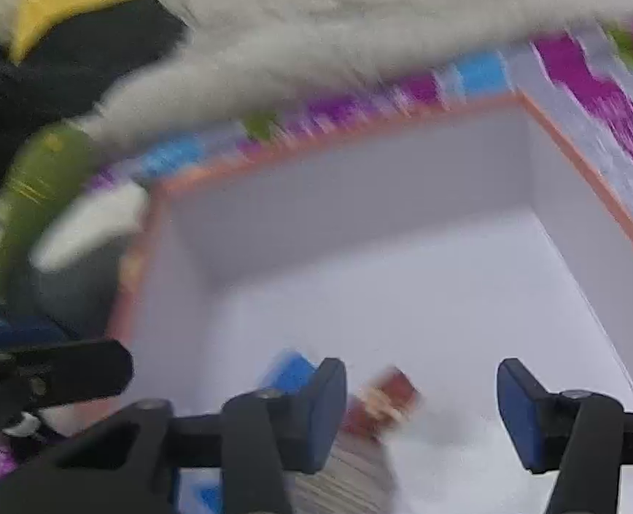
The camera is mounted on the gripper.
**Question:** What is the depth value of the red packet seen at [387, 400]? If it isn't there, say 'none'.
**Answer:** 32.5 cm

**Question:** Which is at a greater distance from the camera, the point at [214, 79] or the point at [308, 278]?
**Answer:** the point at [214, 79]

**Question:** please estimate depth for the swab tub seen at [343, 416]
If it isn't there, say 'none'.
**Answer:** none

